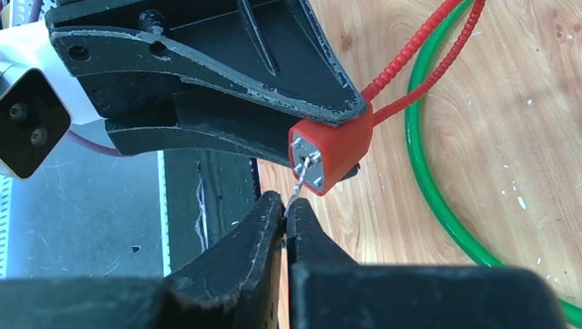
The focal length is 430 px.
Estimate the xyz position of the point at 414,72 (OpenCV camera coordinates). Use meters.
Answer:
(0.097, -0.072, 0.328)

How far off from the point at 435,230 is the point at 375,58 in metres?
0.153

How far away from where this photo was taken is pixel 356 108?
151 mm

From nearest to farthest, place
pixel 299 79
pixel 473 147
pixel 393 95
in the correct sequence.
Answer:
1. pixel 299 79
2. pixel 473 147
3. pixel 393 95

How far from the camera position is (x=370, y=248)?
0.335m

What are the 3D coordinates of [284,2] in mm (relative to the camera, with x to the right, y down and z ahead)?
(-3, -72, 186)

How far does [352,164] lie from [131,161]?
1.345 feet

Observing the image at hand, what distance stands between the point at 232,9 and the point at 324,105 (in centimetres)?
6.7

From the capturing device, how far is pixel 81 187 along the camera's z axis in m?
0.567

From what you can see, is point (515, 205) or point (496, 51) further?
point (496, 51)

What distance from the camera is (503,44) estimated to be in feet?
1.002

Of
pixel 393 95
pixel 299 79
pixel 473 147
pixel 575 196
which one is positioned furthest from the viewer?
pixel 393 95

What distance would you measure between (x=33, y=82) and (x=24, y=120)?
0.017 m

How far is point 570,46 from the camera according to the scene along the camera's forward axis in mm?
281

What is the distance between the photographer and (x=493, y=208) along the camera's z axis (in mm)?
291

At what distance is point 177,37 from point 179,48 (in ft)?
0.062

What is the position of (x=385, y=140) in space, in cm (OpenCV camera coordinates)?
(7.7, -2.0, 34.4)

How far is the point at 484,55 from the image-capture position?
31.1cm

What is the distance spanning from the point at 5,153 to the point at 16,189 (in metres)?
0.562

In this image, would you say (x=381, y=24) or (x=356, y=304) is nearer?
(x=356, y=304)

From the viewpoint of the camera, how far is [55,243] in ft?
1.894

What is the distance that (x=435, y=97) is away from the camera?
1.073ft

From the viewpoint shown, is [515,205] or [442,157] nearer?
[515,205]
